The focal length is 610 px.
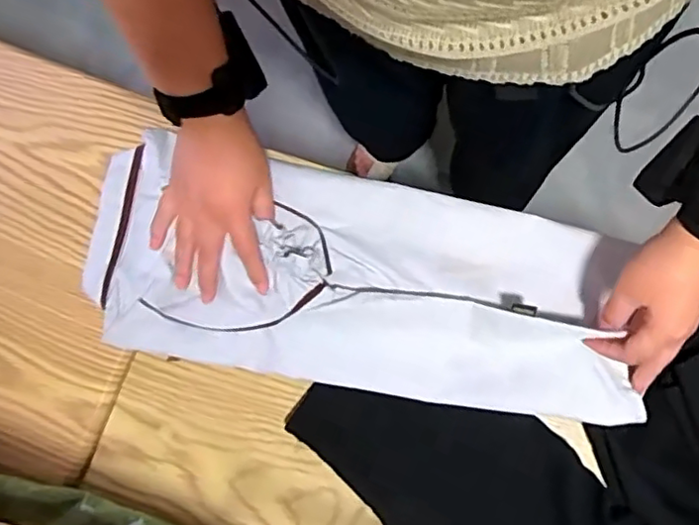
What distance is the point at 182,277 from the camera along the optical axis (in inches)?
21.15

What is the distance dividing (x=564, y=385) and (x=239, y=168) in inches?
12.64

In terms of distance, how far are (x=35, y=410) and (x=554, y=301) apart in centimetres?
45.6

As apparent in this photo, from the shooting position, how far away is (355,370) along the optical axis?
0.52 metres

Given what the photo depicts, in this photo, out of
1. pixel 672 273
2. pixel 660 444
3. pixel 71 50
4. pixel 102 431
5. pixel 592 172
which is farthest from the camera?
pixel 71 50

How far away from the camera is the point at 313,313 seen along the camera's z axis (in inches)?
20.33

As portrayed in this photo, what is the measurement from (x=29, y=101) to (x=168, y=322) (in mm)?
258

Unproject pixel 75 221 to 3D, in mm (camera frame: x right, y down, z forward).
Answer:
(-240, -37, 556)

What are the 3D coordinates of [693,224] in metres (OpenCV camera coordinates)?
(0.236, -0.026, 0.400)

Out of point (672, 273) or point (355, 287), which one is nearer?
point (672, 273)

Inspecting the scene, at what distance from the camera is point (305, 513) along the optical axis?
1.720 feet

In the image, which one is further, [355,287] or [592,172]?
[592,172]

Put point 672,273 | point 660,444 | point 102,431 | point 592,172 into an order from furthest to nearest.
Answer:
point 592,172 → point 102,431 → point 660,444 → point 672,273

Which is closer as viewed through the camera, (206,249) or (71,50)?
(206,249)

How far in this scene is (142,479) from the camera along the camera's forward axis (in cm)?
54.2

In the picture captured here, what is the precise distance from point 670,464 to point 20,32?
1515 millimetres

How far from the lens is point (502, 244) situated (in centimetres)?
53.4

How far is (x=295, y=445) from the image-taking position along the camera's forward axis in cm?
52.7

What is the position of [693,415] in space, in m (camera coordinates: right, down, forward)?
(0.287, 0.128, 0.492)

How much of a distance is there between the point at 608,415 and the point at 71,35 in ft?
4.73

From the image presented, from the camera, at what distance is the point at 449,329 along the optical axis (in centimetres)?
50.9

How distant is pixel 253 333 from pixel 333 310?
7.1 centimetres

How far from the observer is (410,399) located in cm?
52.1
